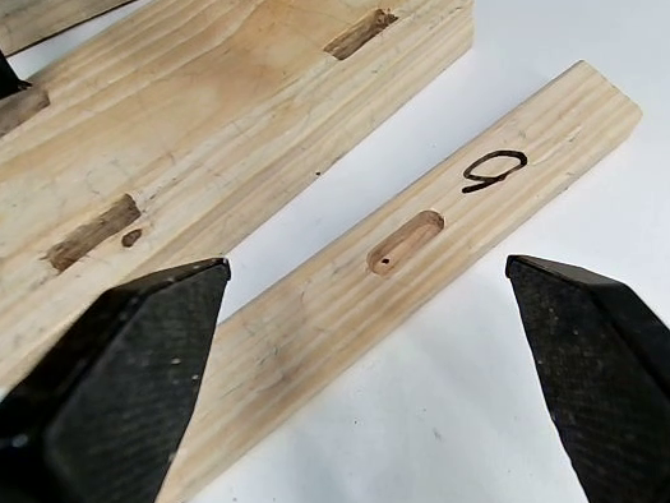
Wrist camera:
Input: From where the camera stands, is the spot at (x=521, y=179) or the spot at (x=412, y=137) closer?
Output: the spot at (x=521, y=179)
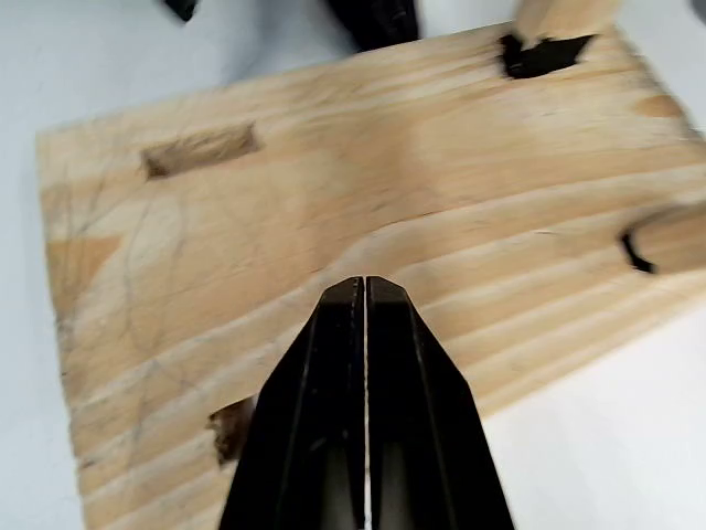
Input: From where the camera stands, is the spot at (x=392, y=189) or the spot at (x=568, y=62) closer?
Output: the spot at (x=392, y=189)
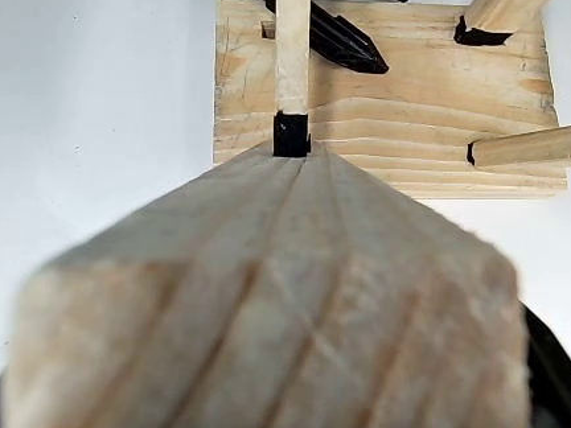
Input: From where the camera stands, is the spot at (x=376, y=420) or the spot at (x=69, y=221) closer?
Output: the spot at (x=376, y=420)
